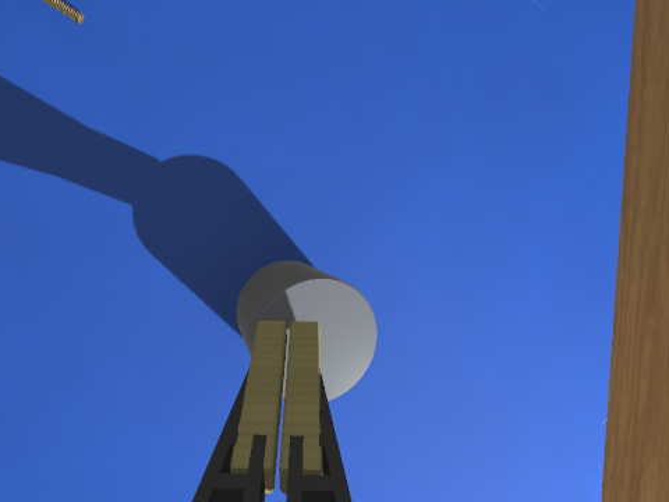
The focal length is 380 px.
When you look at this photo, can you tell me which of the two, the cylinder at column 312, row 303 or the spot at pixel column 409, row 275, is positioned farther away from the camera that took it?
Comparing the cylinder at column 312, row 303 with the spot at pixel column 409, row 275, the object at greater depth is the spot at pixel column 409, row 275.

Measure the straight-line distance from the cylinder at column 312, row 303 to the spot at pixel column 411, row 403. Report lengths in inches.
A straight line from the cylinder at column 312, row 303 to the spot at pixel column 411, row 403 would be 3.5 inches long.

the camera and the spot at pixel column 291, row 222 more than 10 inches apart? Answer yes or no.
No.

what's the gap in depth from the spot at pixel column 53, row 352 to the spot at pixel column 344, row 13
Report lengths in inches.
Behind the spot at pixel column 53, row 352, at a greater camera distance, sits the spot at pixel column 344, row 13, by 1.0 inches.

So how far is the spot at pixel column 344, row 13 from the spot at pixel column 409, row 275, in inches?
The 3D distance between the spot at pixel column 344, row 13 and the spot at pixel column 409, row 275 comes to 4.1 inches.

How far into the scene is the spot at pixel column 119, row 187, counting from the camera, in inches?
The spot at pixel column 119, row 187 appears at a camera distance of 4.6 inches.

